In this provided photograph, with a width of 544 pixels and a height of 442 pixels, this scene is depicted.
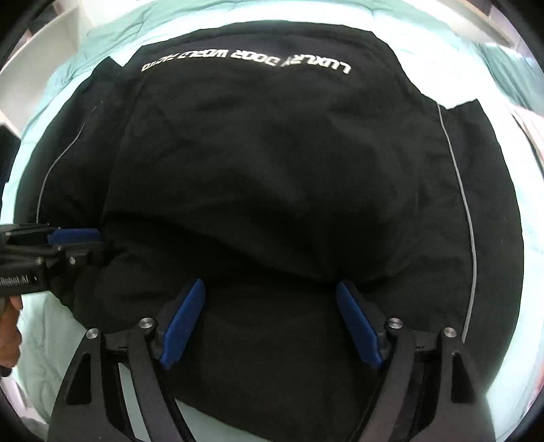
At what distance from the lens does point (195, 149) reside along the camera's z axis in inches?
3.67

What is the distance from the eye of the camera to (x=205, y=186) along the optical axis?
94 mm

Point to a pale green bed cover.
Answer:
(442, 48)

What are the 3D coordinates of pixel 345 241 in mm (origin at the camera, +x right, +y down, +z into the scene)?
(36, 8, 97)

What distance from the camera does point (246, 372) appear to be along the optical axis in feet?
0.285

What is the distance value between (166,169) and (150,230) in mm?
38

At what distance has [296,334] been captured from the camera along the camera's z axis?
9.7 cm

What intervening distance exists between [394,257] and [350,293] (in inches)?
1.29

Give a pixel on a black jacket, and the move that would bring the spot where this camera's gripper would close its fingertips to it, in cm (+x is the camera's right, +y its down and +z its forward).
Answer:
[289,177], offset (0.7, -5.8, -3.8)

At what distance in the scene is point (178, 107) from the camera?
96 mm

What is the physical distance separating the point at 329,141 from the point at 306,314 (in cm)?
8.7

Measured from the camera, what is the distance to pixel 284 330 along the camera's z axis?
0.322 feet

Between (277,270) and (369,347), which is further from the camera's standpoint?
(277,270)

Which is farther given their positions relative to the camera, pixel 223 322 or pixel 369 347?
pixel 223 322

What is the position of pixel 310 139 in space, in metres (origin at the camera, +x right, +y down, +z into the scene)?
(0.018, -0.040, 0.090)

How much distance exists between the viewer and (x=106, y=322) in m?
0.093

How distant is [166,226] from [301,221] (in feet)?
0.234

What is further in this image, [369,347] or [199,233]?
[199,233]

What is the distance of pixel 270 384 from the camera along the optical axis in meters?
0.083
